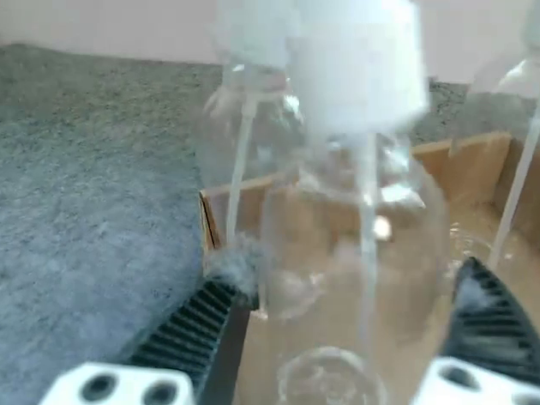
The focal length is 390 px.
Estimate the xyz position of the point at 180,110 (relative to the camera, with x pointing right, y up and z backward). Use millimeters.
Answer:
(-71, 73, -305)

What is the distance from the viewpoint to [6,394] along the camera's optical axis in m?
0.148

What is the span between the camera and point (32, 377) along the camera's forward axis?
153 mm

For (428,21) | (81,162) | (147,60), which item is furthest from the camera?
(147,60)

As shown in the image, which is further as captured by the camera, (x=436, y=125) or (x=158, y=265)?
(x=436, y=125)

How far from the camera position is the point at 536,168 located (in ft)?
0.570

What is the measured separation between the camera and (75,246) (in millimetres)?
204

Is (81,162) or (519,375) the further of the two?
(81,162)

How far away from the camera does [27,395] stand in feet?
0.484

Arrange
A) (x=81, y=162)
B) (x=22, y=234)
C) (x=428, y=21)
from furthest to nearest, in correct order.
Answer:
(x=428, y=21)
(x=81, y=162)
(x=22, y=234)

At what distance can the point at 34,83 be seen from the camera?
35.7 cm

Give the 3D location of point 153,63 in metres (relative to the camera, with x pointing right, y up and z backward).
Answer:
(-0.114, 0.136, -0.379)

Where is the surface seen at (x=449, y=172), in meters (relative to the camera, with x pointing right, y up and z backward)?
(0.088, 0.015, -0.190)

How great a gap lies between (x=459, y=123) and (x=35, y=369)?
0.279 meters

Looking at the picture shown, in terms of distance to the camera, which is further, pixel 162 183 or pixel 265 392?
pixel 162 183

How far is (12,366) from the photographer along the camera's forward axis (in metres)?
0.156

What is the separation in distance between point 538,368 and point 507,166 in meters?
0.140

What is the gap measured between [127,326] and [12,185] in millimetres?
144

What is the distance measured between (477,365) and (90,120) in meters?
0.304

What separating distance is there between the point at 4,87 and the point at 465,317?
41.3cm

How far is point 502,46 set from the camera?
286mm

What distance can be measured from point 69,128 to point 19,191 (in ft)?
0.239

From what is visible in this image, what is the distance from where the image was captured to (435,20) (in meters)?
0.289
